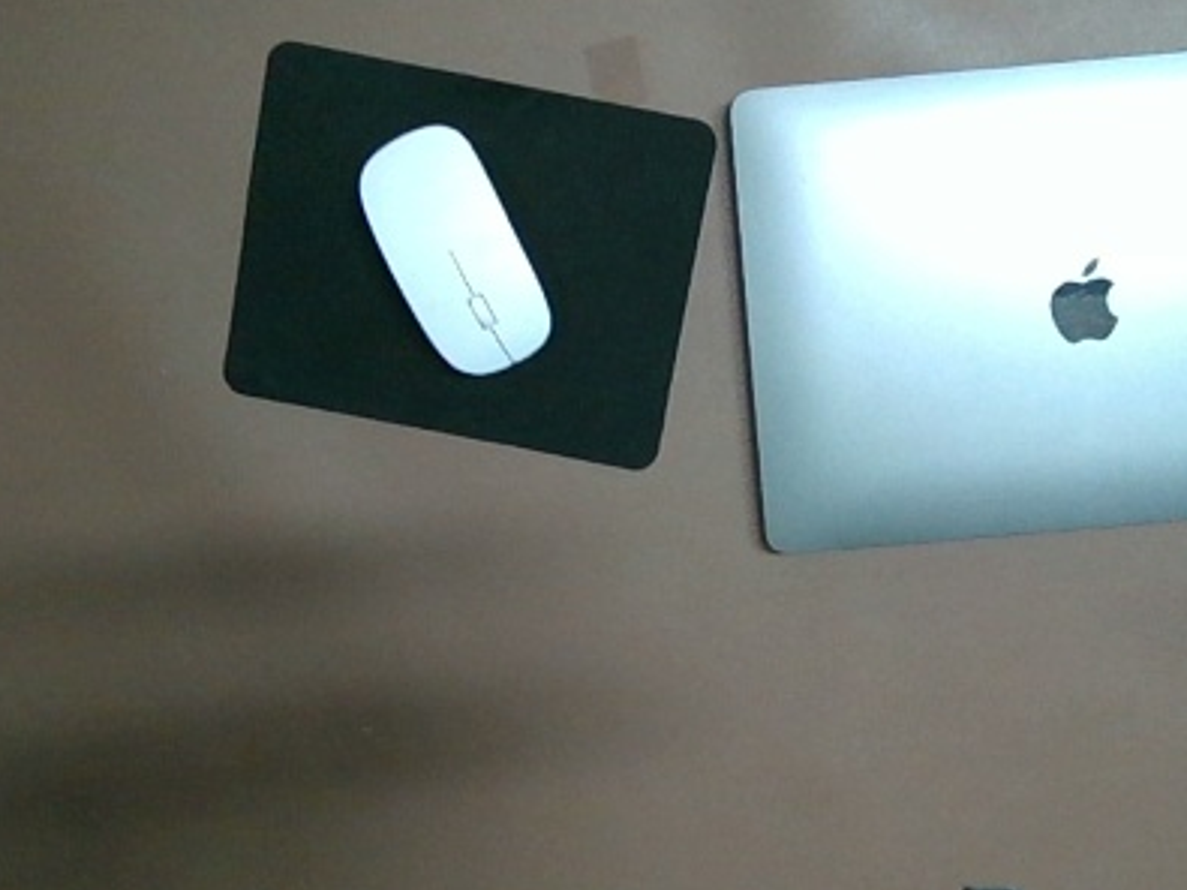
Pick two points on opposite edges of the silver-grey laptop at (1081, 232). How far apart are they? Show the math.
True span ≈ 20.9 cm
Edge pixels: (1067, 65), (1106, 524)
Span in pixels = √((1106 - 1067)² + (524 - 65)²) = 461 px
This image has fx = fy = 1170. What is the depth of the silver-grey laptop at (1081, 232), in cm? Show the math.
Distance = focal length × true span / span in pixels = 1170 × 20.9 / 461 = 53.0 cm
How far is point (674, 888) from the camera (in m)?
0.582
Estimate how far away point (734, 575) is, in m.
0.557
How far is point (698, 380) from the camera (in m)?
0.542
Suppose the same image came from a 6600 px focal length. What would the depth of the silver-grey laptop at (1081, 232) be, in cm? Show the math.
Distance = focal length × true span / span in pixels = 6600 × 20.9 / 461 = 299.2 cm
